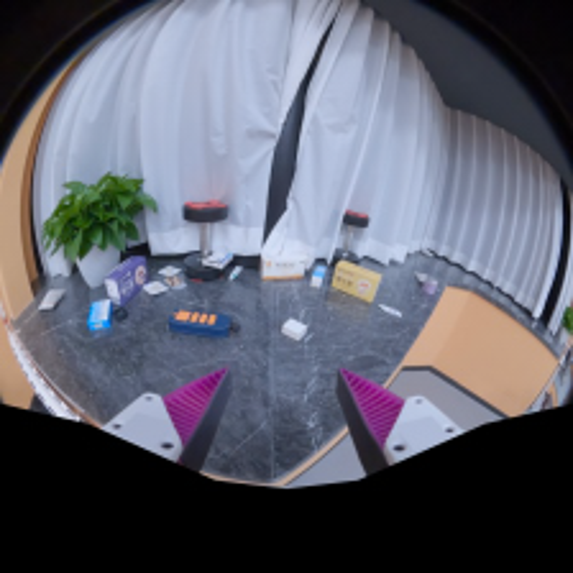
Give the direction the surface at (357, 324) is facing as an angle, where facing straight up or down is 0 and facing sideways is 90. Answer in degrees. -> 0 deg
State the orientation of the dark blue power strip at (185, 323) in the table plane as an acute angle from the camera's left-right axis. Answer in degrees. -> 2 deg
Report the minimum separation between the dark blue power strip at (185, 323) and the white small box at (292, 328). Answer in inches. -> 5.3 in
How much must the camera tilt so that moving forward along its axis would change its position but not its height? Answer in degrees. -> 29 deg
